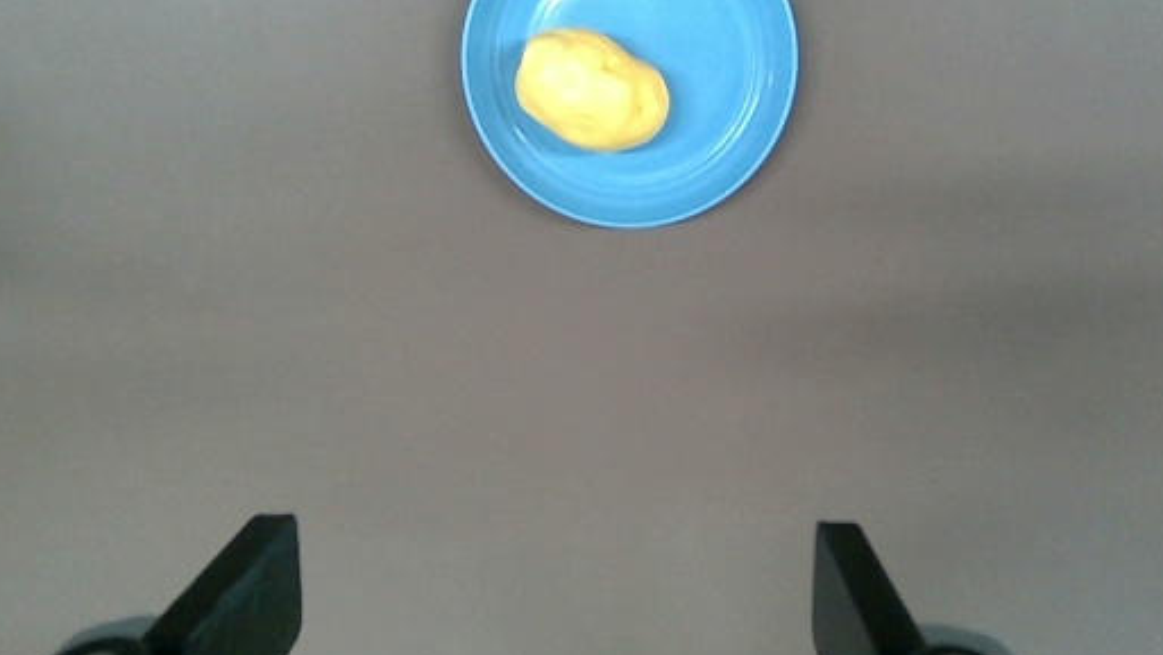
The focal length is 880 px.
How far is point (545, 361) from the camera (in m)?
0.588
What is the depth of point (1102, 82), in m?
0.542
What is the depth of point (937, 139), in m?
0.552
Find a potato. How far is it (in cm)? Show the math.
Position in the image: (590, 89)
Edges: (522, 57), (660, 126)
Apparent span = √((660 − 522)² + (126 − 57)²) = 154 px
True span ≈ 8.9 cm
Distance = focal length × true span / apparent span = 880 × 8.9 / 154 = 50.9 cm
